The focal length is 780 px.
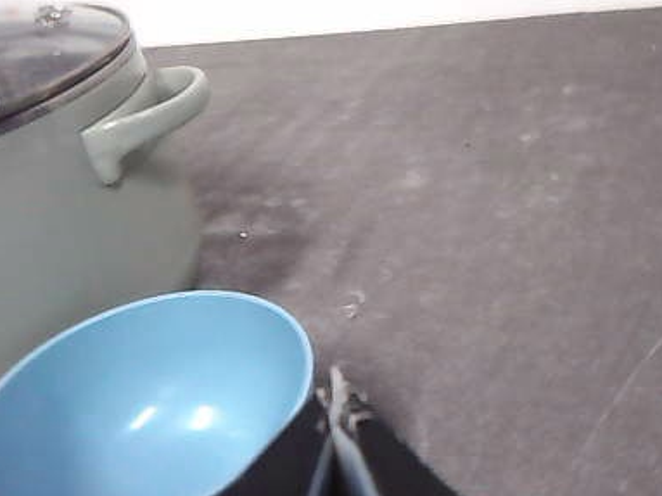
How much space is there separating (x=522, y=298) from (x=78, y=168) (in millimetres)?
205

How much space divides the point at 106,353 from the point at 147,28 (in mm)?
658

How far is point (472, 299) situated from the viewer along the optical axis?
0.371 meters

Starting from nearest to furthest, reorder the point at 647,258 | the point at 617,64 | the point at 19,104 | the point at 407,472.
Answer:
the point at 407,472 → the point at 19,104 → the point at 647,258 → the point at 617,64

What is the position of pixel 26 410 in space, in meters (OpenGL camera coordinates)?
(-0.112, -0.060, -0.288)

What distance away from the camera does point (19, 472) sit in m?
0.273

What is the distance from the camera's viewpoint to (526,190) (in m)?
0.453

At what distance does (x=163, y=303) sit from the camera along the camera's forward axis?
31.4 cm

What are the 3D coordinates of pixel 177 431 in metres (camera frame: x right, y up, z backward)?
(-0.061, -0.073, -0.309)

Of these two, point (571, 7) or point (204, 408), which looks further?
point (571, 7)

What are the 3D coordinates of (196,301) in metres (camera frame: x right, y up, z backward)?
(-0.054, -0.022, -0.312)

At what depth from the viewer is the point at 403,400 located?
320 millimetres

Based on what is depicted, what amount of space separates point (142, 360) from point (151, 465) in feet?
0.139

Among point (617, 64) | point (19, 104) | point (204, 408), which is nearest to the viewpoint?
point (19, 104)

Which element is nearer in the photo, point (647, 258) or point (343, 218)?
point (647, 258)

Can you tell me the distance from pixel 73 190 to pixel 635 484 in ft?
0.767

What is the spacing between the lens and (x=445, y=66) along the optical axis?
0.663m

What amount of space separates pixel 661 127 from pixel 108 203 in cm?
34.6

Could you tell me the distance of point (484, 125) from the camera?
54.2cm

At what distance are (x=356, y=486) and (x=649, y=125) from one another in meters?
0.453

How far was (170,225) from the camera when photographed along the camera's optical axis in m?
0.360

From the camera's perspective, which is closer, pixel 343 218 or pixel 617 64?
pixel 343 218

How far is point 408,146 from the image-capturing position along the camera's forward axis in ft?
1.762
